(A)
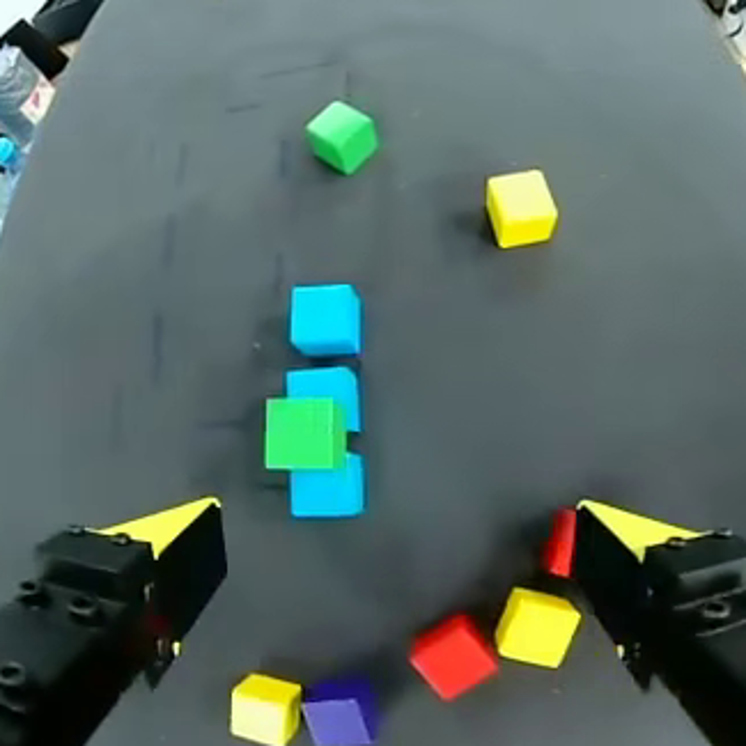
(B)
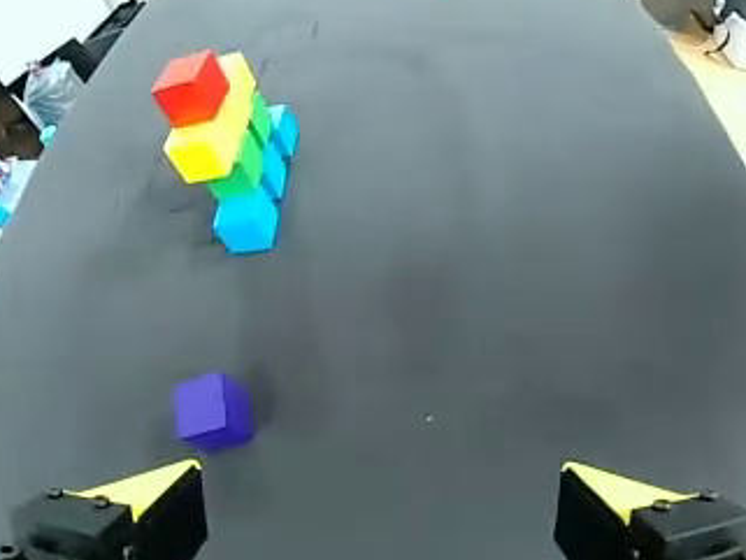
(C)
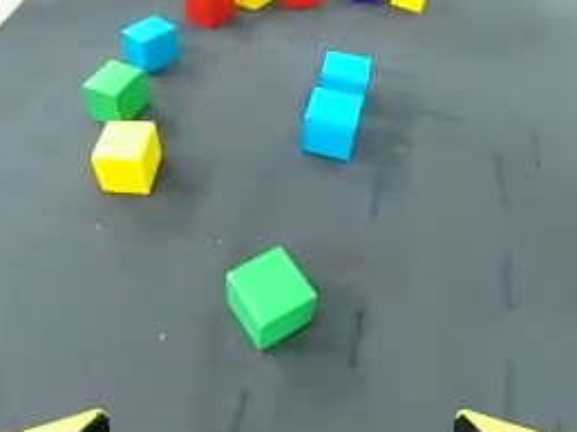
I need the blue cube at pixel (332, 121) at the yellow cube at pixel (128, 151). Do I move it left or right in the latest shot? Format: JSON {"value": "left"}
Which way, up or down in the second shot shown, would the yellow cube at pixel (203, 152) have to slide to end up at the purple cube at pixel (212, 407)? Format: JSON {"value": "down"}
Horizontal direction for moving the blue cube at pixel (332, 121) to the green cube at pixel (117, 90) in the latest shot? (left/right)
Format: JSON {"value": "left"}
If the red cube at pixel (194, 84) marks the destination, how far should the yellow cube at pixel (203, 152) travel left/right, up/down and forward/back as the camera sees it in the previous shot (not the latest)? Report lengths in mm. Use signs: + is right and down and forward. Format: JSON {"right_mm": 0, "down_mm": -32, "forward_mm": -22}
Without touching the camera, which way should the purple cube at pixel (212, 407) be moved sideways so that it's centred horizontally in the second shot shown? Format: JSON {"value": "right"}
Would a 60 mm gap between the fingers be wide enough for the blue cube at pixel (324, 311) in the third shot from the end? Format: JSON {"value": true}
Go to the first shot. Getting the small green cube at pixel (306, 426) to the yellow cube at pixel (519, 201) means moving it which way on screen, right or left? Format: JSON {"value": "right"}
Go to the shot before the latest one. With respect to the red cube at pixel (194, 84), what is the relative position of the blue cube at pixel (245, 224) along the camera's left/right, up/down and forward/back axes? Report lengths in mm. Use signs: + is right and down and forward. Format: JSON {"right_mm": 15, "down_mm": 68, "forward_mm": 64}
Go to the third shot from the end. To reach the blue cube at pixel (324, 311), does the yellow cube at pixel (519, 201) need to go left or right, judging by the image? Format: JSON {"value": "left"}
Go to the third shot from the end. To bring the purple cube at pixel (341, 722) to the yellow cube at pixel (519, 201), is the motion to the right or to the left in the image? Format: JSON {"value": "right"}
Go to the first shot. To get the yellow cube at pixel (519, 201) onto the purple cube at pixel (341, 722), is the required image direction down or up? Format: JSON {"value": "down"}
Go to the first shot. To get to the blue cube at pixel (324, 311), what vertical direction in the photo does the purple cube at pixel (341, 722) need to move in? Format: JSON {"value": "up"}
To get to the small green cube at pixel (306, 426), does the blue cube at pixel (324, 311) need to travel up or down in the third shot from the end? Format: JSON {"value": "down"}
